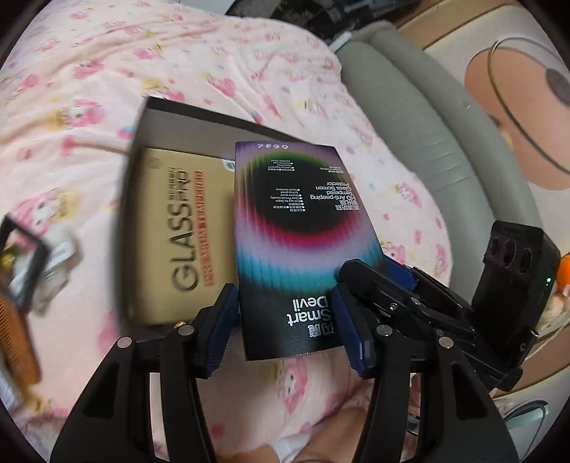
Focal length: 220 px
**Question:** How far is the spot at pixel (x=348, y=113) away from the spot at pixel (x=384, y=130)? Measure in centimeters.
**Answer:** roughly 25.0 cm

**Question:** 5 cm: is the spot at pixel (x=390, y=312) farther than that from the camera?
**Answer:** yes

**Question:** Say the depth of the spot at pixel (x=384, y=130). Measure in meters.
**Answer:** roughly 0.747 m

